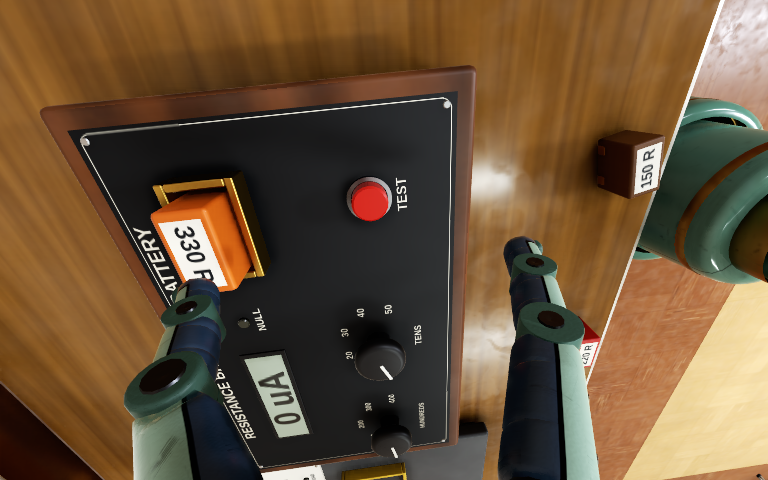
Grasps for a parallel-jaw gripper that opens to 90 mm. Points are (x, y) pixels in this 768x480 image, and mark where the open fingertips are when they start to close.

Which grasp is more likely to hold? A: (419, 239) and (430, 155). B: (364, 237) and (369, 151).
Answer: B

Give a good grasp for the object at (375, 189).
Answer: [[329, 202], [408, 193]]

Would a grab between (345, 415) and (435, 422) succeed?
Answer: Yes

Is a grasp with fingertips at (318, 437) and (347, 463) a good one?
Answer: No

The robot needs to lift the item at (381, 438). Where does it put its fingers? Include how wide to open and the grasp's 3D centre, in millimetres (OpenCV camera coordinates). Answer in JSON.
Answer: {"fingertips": [[356, 429], [422, 420]], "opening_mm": 53, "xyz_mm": [5, 147, 229]}

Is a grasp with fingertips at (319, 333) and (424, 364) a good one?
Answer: Yes

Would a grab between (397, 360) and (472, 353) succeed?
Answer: No

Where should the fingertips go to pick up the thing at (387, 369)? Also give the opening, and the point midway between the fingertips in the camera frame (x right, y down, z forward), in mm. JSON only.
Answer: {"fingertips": [[337, 348], [418, 339]], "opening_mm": 53, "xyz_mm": [-4, 68, 188]}

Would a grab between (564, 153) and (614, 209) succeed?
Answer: No

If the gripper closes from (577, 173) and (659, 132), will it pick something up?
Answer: Yes

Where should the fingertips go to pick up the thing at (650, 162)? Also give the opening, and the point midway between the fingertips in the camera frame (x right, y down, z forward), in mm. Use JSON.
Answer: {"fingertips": [[612, 208], [623, 105]], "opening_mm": 79, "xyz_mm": [176, -59, 217]}

